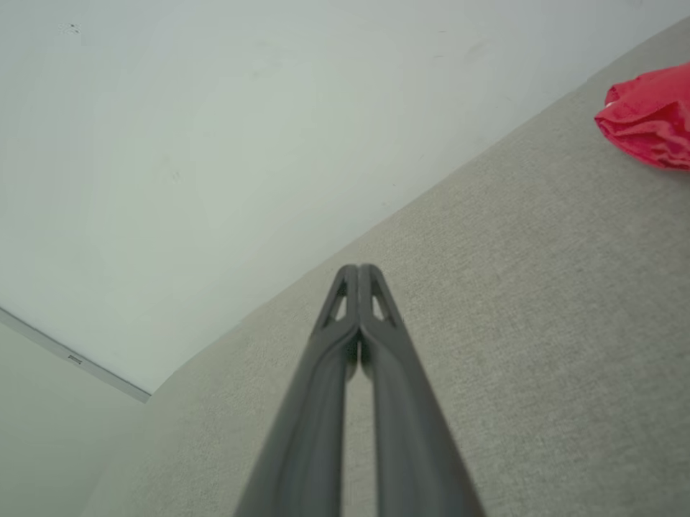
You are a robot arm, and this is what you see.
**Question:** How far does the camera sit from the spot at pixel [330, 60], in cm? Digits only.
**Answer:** 56.0

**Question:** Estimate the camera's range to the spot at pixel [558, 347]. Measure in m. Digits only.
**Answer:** 0.188

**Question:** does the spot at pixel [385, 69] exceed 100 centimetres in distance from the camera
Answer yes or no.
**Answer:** No

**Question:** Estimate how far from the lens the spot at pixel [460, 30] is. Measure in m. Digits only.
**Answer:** 0.521

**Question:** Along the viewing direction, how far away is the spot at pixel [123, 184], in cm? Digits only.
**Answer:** 71.5

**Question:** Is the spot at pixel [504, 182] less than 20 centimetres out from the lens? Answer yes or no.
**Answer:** No

